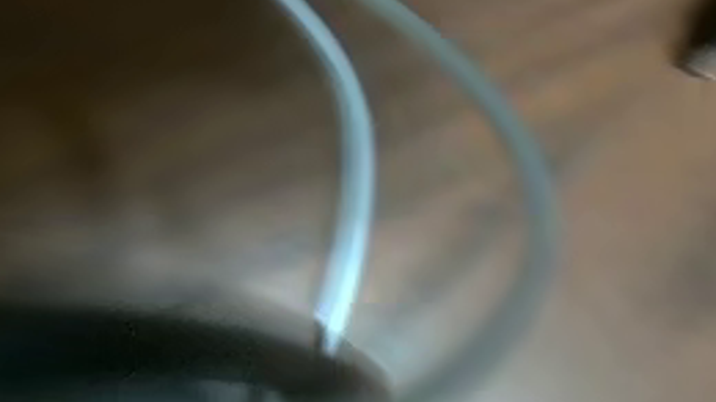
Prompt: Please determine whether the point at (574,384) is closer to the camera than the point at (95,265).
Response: No.

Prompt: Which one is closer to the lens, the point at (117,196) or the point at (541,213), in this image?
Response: The nearer one is the point at (117,196).

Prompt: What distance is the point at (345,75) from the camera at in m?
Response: Close to 0.158 meters.

